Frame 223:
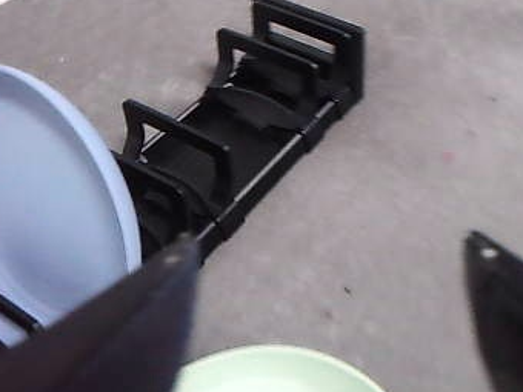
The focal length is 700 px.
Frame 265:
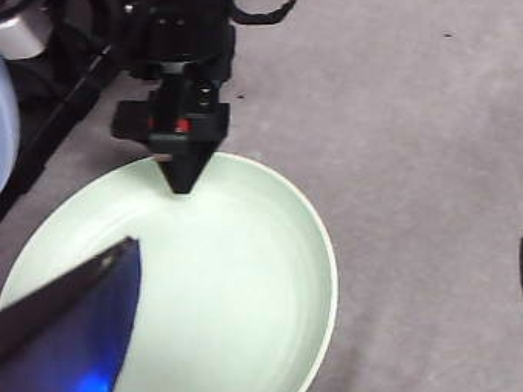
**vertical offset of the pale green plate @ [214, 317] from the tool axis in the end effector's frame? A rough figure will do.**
189 mm down

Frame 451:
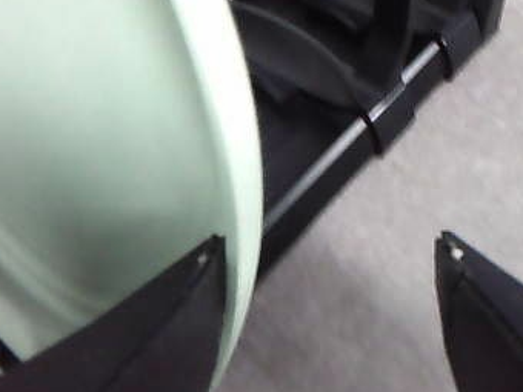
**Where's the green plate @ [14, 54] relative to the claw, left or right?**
left

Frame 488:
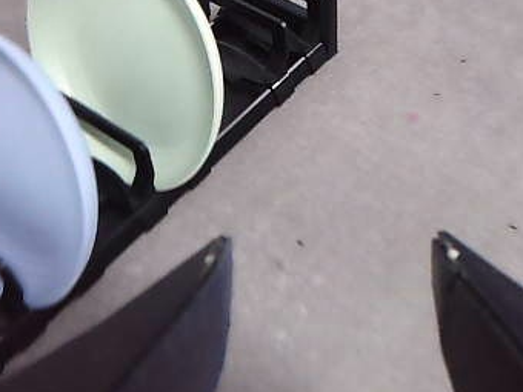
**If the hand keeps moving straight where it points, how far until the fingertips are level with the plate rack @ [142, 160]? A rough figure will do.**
373 mm

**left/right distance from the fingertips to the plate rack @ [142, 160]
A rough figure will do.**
143 mm to the left

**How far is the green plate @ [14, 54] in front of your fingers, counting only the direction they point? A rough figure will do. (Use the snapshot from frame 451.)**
61 mm

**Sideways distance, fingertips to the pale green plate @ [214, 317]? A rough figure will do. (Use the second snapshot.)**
71 mm to the left

